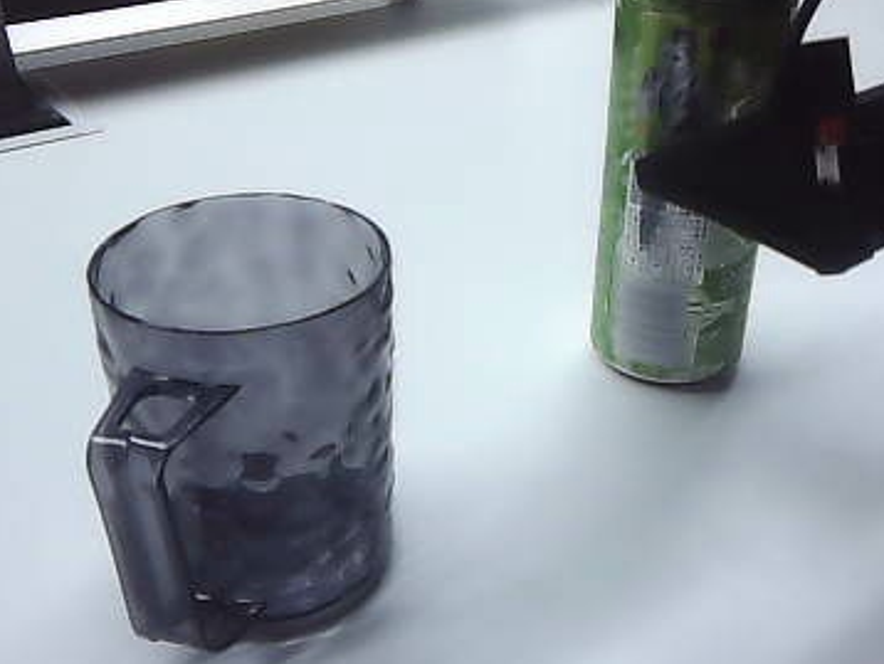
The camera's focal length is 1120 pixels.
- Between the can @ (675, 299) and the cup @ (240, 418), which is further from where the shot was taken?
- The can is farther.
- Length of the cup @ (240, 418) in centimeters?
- It comes to about 11.8 cm.
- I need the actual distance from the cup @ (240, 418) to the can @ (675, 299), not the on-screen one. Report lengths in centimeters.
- ~17.9 cm
